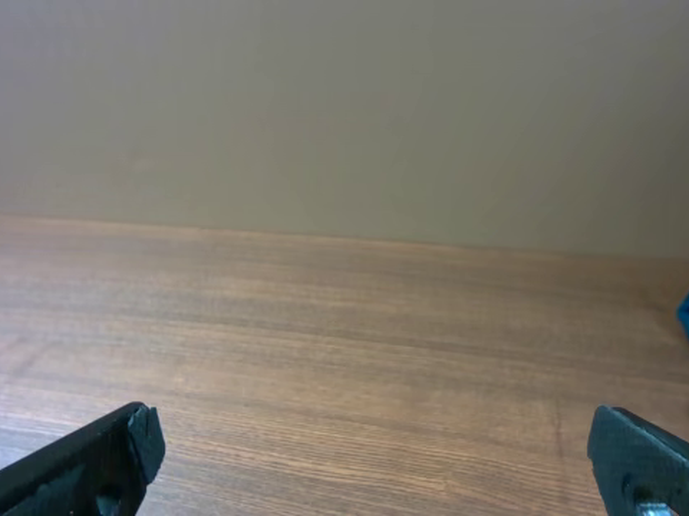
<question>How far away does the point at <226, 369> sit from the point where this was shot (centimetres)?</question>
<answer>Estimated at 40.6 centimetres.</answer>
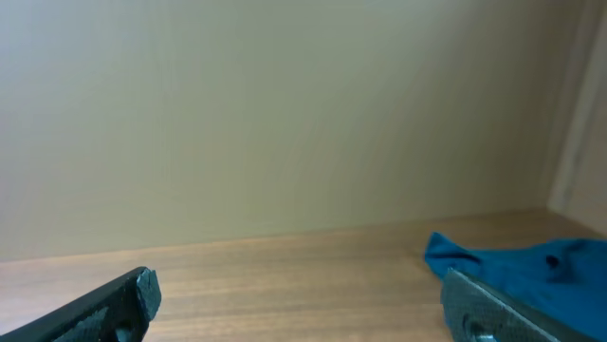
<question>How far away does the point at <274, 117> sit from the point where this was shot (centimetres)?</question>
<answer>Estimated at 59.2 centimetres.</answer>
